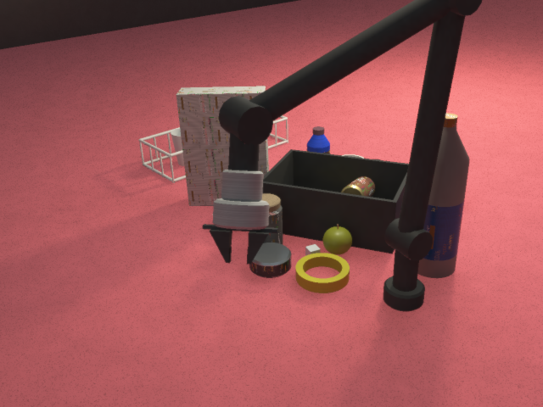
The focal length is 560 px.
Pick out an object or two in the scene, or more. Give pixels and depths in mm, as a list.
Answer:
- can [271, 260]: 1096 mm
- bottle [446, 203]: 1009 mm

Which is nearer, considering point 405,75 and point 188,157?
point 188,157

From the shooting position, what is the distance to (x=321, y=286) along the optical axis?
1.047 meters

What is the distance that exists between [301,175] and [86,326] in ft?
2.081

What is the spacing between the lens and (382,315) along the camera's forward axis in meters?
0.991

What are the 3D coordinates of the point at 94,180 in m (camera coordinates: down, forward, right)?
(-0.064, 1.554, -0.488)

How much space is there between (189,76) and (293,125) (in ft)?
2.702

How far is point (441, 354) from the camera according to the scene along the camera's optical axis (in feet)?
2.946

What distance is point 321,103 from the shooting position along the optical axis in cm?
209.5

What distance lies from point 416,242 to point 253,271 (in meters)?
0.337

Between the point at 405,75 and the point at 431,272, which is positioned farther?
the point at 405,75

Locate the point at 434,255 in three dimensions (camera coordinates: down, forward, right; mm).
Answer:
(98, 1061, 308)

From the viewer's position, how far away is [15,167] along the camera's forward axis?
165.6 cm

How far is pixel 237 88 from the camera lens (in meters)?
1.287

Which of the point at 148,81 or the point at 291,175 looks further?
the point at 148,81

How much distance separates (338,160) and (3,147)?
1121 mm

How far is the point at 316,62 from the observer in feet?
2.555

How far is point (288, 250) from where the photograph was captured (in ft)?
3.696
